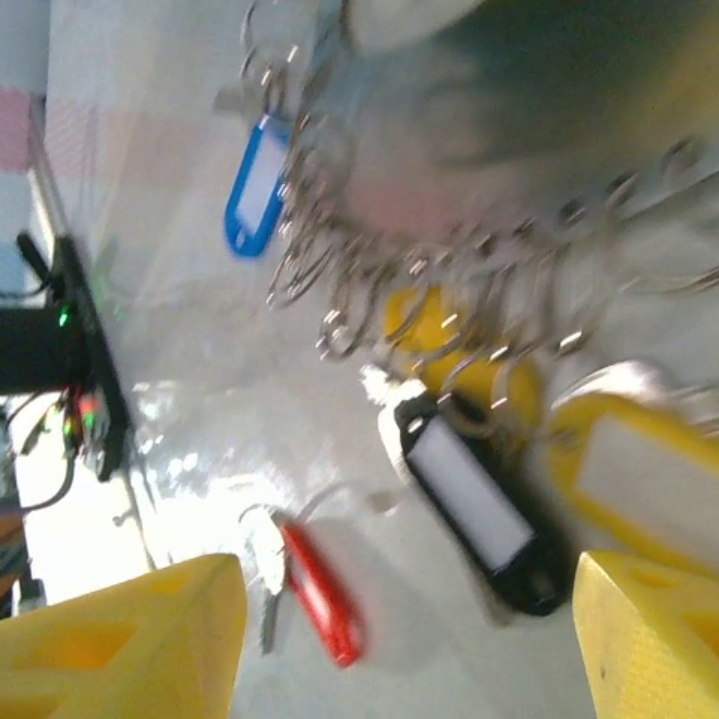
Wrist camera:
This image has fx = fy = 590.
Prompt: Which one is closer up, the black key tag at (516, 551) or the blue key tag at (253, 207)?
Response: black key tag

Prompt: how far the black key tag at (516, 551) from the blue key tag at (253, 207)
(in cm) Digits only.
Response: 13.4

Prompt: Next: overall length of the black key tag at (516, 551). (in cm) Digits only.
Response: 5.2

